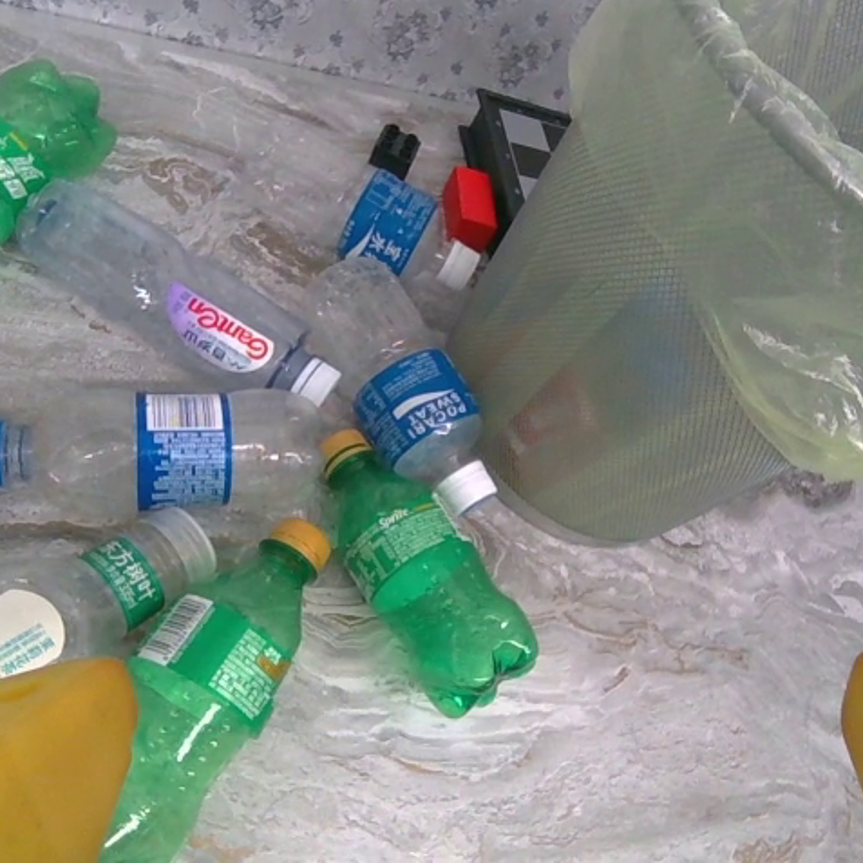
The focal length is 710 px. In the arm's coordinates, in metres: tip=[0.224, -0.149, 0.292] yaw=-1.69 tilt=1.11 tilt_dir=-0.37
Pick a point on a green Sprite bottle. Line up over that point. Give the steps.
Green Sprite bottle: pixel (429, 574)
Going straight down, the gripper lands at: (205, 846)
Offset right in the image: about 0.074 m
Offset up in the image: about 0.115 m
Image right, in the arm's axes = (cos(yaw), sin(yaw)) = (cos(-1.69), sin(-1.69)) = (-0.119, -0.993)
Image up, in the arm's axes = (-sin(yaw), cos(yaw)) = (0.993, -0.119)
Move = offset right * image right + offset up * image up = 0.074 * (-0.119, -0.993) + 0.115 * (0.993, -0.119) = (0.105, -0.087) m
New position = tip + move = (0.224, -0.149) + (0.105, -0.087) = (0.329, -0.236) m
Distance to move = sqrt(0.105^2 + (-0.087)^2) = 0.136 m
Lined up already (within 0.02 m)? 0.136 >= 0.02, so no
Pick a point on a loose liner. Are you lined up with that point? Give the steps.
Loose liner: pixel (829, 339)
Going straight down, the gripper lands at: (205, 846)
Offset right in the image: about 0.154 m
Offset up in the image: about 0.147 m
Image right, in the arm's axes = (cos(yaw), sin(yaw)) = (cos(-1.69), sin(-1.69)) = (-0.119, -0.993)
Image up, in the arm's axes = (-sin(yaw), cos(yaw)) = (0.993, -0.119)
Move = offset right * image right + offset up * image up = 0.154 * (-0.119, -0.993) + 0.147 * (0.993, -0.119) = (0.128, -0.170) m
New position = tip + move = (0.224, -0.149) + (0.128, -0.170) = (0.352, -0.319) m
Distance to move = sqrt(0.128^2 + (-0.170)^2) = 0.213 m
Lined up (within 0.02 m)? 0.213 >= 0.02, so no
